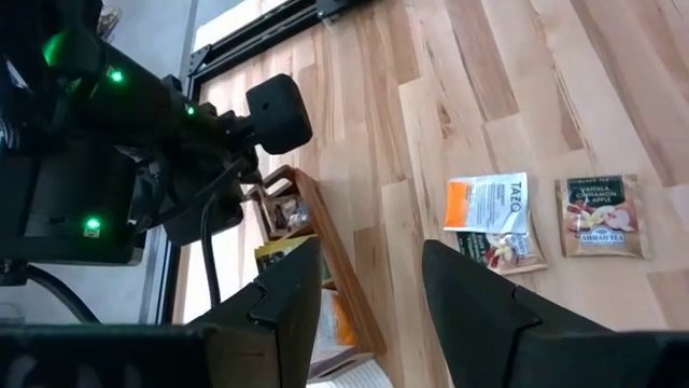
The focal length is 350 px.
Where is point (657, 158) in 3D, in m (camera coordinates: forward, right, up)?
(0.316, 0.285, 0.035)

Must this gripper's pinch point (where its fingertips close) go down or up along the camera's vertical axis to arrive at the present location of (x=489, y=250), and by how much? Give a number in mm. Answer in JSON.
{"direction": "down", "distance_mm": 35}

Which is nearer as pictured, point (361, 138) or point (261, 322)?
point (261, 322)

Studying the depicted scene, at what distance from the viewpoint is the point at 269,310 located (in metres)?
0.062

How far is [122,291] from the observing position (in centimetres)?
206.1

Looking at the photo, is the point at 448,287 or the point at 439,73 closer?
the point at 448,287

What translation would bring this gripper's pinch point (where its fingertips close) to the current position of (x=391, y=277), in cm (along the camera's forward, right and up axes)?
(28.6, 4.0, -7.2)

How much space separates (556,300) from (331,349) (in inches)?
8.42

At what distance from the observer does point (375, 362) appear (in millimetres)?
372

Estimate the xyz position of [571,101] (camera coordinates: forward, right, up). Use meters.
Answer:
(0.369, 0.240, 0.102)

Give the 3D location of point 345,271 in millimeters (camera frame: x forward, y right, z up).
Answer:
(399, -2, -84)

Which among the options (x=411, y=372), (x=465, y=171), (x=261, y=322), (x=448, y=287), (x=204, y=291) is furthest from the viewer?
(x=204, y=291)

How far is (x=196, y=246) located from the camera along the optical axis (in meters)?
0.567

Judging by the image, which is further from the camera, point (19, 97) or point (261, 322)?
point (19, 97)

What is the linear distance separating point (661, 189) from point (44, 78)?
0.451 meters

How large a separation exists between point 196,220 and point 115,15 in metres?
4.481

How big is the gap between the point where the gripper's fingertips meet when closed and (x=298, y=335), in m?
0.043

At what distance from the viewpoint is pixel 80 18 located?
18.6 cm

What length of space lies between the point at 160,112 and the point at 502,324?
23.0 cm

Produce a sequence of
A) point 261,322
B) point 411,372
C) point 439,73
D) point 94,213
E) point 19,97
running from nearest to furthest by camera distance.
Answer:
point 261,322 → point 19,97 → point 94,213 → point 411,372 → point 439,73

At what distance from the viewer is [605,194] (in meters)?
0.322

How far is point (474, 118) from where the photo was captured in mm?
416

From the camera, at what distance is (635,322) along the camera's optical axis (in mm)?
285

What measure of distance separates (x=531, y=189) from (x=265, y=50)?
54.0 cm

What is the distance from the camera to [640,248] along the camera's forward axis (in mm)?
298

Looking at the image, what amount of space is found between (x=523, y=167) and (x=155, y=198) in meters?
0.346

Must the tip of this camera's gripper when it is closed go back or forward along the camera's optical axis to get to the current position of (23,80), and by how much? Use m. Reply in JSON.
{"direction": "forward", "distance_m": 0.047}
